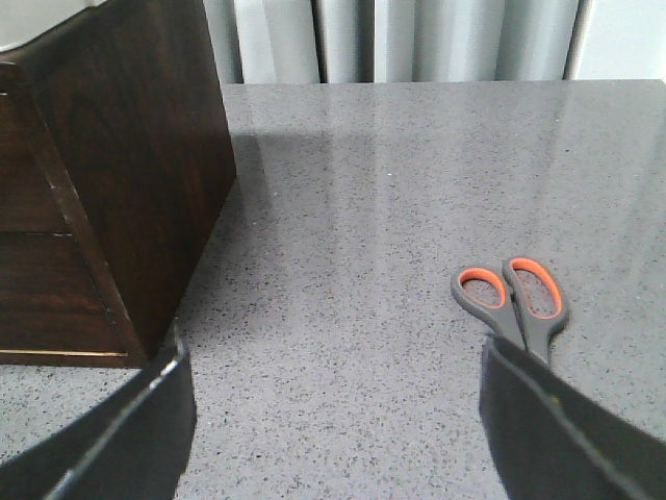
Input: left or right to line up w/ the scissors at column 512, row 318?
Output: right
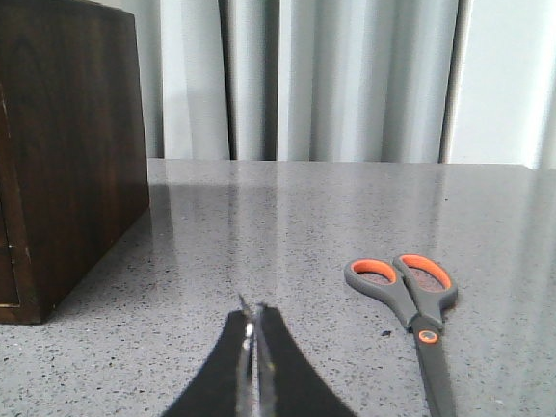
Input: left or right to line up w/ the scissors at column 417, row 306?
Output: right
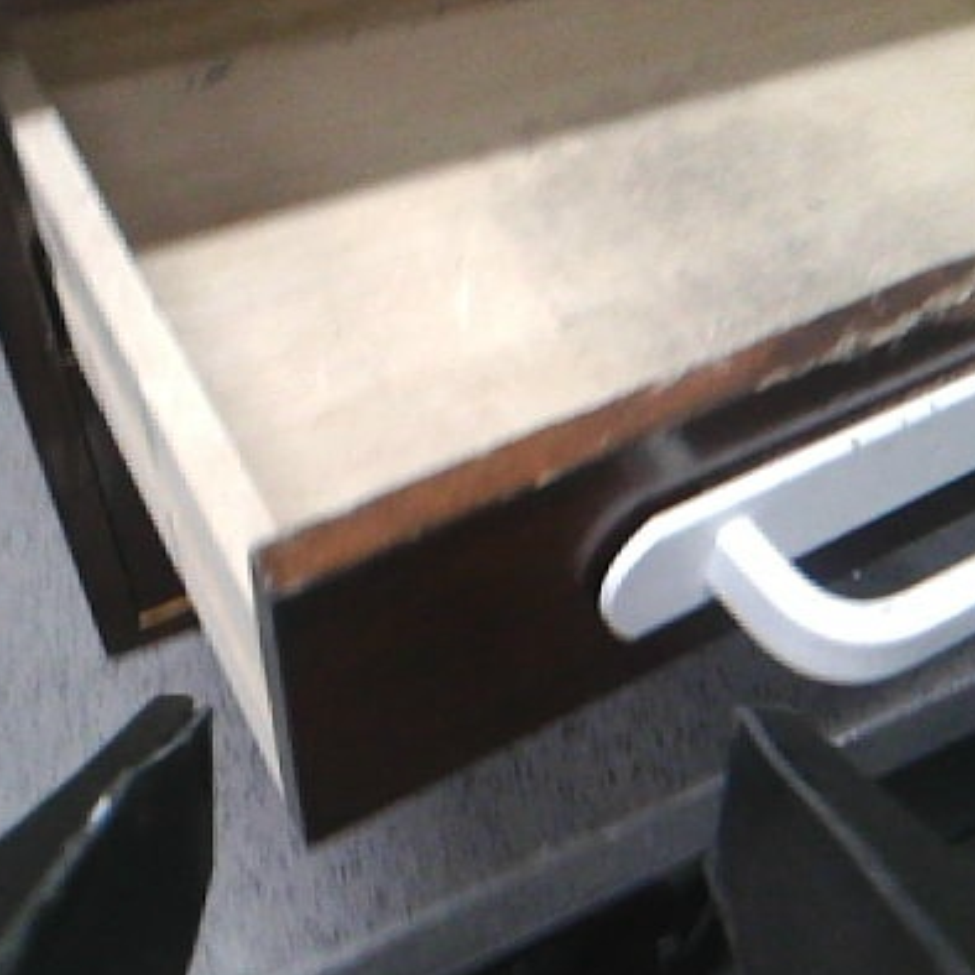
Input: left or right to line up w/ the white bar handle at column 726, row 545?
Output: right
